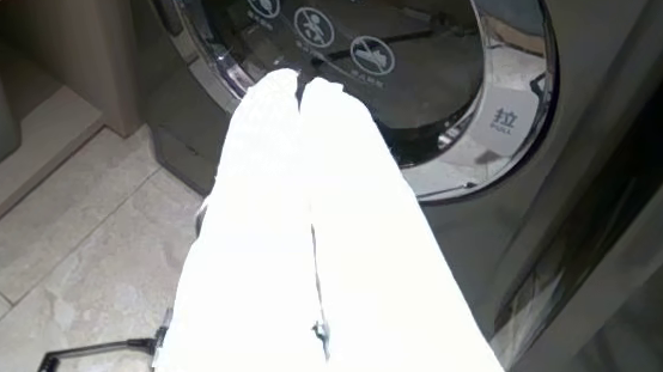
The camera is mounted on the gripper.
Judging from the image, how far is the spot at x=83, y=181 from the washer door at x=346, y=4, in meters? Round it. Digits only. 0.77
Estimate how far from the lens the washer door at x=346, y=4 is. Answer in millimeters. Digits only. 837
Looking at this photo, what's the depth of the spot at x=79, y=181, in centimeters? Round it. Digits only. 141
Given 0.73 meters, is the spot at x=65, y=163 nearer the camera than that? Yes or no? No
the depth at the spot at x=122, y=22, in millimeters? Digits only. 1186
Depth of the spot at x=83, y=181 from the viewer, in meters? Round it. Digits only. 1.41
